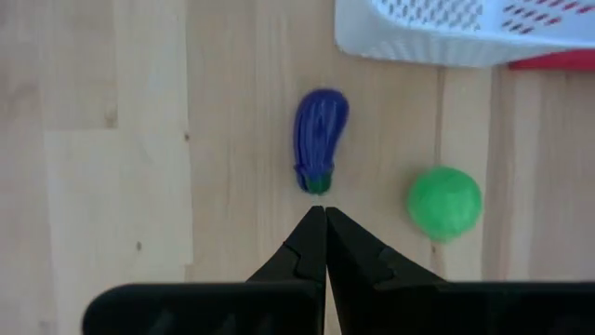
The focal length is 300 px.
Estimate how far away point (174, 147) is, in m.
0.210
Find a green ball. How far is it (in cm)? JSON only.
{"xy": [444, 194], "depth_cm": 20.8}
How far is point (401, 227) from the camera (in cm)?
23.9
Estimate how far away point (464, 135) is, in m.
0.240
